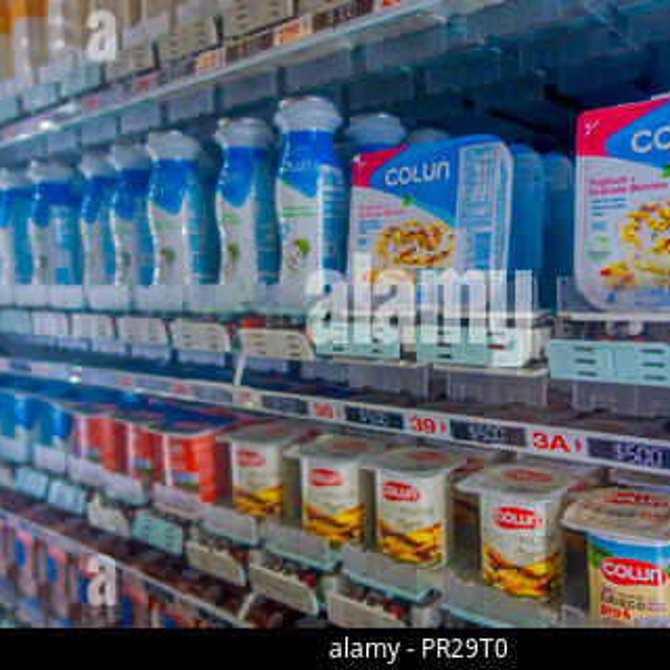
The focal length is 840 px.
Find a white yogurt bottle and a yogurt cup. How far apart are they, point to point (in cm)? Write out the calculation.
White yogurt bottle: at (308, 195), depth ≈ 52.8 cm
Yogurt cup: at (635, 555), depth ≈ 40.6 cm
Difference in the image plane ≈ 26.0 cm
Depth difference = 52.8 − 40.6 = 12.2 cm
Straight-line distance = √(difference in the image plane² + depth difference²) = √(26.0² + 12.2²) = 28.7 cm
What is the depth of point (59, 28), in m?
0.702
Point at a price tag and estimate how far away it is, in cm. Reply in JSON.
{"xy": [639, 455], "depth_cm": 40.8}
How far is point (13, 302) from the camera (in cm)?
78.1
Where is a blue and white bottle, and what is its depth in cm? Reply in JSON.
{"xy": [248, 206], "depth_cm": 57.2}
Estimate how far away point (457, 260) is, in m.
0.464
